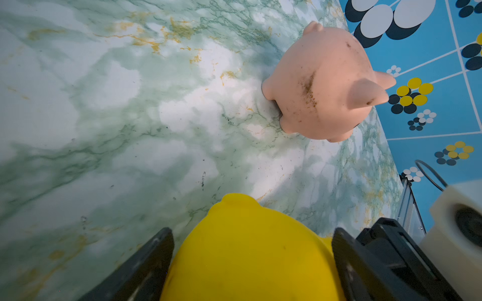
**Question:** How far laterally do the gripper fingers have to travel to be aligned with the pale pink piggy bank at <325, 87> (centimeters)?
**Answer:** 7.1 cm to the right

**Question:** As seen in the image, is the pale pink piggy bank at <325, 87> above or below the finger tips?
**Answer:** above

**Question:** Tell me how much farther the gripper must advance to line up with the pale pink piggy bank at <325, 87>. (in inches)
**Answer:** 3.9 in

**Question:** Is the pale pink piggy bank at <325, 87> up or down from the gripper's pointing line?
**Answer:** up

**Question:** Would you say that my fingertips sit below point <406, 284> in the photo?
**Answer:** no

